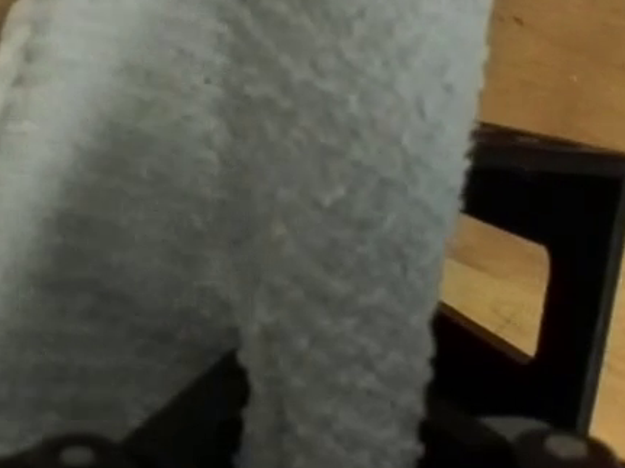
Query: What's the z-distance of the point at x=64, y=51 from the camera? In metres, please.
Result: 0.166
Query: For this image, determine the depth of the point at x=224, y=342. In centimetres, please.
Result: 16.8
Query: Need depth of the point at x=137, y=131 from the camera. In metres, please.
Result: 0.166
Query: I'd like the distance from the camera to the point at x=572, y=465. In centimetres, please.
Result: 12.9
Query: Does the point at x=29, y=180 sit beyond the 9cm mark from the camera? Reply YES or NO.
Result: YES
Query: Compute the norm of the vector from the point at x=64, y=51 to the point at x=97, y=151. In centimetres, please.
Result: 1.7
